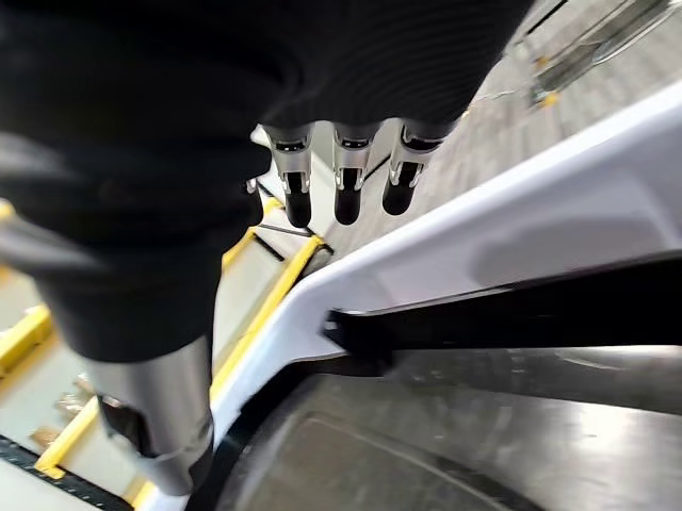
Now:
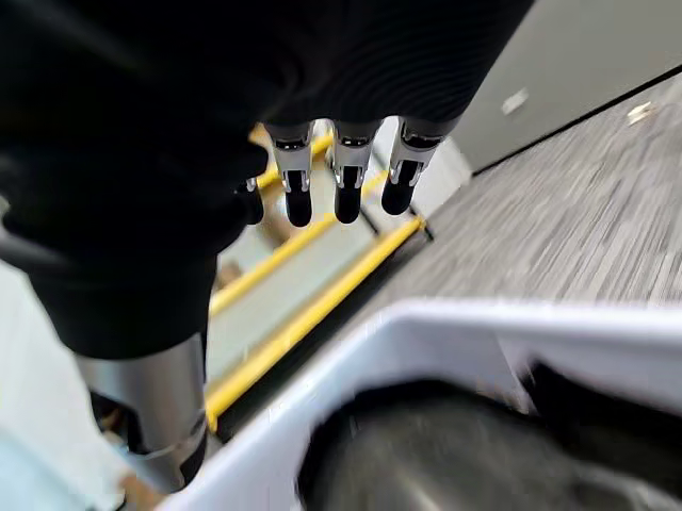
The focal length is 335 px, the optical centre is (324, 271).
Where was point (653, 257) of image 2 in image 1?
hidden
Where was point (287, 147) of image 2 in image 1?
on the gripper
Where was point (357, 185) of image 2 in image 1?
on the gripper
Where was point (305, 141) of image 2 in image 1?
on the gripper
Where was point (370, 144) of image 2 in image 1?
on the gripper
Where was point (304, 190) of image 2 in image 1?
on the gripper
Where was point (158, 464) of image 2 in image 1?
on the gripper
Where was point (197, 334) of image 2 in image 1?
on the gripper
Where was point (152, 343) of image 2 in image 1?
on the gripper
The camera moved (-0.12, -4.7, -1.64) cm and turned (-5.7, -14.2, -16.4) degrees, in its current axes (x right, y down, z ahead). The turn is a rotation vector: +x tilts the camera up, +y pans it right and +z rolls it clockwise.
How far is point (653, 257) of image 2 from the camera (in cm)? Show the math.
In image 1: hidden, so can't triangulate
Estimated depth ≈ 71.0 cm
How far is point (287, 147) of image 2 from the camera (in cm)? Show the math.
In image 1: it moves with the camera, so can't triangulate
Estimated depth ≈ 14.1 cm
